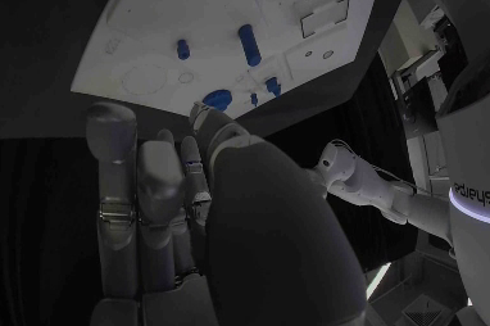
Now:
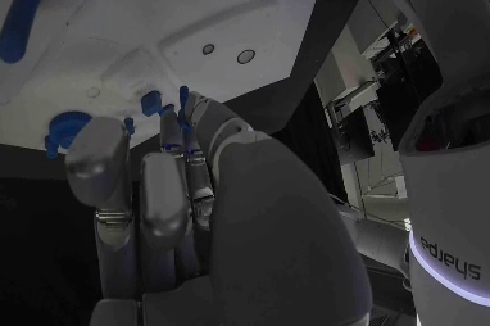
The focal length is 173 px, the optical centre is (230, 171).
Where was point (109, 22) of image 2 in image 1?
[266, 44]
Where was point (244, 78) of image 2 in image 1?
[325, 66]
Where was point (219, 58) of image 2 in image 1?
[313, 57]
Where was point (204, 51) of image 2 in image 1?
[306, 55]
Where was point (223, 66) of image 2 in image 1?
[314, 61]
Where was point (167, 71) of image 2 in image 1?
[284, 67]
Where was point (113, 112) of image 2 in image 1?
[246, 89]
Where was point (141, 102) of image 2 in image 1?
[266, 83]
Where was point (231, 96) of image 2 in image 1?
[315, 78]
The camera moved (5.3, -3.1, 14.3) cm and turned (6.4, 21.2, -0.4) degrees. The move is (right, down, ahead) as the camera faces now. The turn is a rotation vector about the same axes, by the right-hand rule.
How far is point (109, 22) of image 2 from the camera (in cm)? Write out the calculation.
In image 1: (266, 44)
Lens distortion: too large to triangulate
Estimated depth ≈ 8.7 cm
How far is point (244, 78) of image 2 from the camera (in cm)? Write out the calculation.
In image 1: (325, 66)
Lens distortion: too large to triangulate
Estimated depth ≈ 23.4 cm
